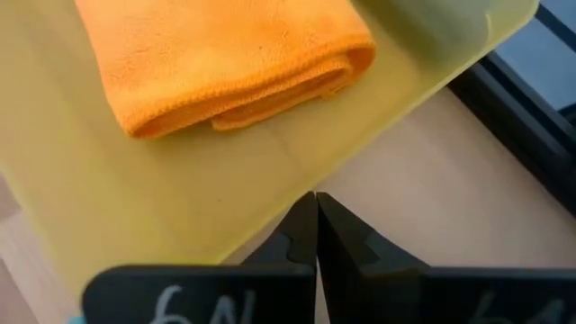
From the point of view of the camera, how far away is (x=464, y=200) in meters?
0.162

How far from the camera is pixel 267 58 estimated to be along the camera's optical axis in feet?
0.426

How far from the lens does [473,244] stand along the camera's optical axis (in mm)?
157

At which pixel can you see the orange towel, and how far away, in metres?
(217, 54), 0.131 metres

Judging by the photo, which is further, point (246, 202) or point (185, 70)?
point (246, 202)

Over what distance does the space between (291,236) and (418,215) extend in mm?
112

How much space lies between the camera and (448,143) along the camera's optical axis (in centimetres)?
16.8

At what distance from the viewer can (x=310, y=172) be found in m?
0.158

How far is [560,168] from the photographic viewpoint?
0.529ft

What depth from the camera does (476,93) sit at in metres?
0.170

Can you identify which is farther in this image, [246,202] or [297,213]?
[246,202]

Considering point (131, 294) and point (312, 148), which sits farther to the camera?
point (312, 148)

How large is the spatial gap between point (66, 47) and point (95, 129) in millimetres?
54

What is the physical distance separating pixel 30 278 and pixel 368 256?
0.165 m

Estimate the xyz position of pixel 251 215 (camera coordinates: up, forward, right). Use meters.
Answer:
(-0.027, 0.151, -0.019)

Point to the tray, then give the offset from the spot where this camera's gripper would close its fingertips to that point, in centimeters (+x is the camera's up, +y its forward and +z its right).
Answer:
(163,207), offset (-0.4, 4.0, -7.5)

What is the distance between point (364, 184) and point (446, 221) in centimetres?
4.9

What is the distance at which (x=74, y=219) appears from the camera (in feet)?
0.477

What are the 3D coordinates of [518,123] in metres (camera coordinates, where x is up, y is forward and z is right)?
(0.022, 0.164, 0.131)
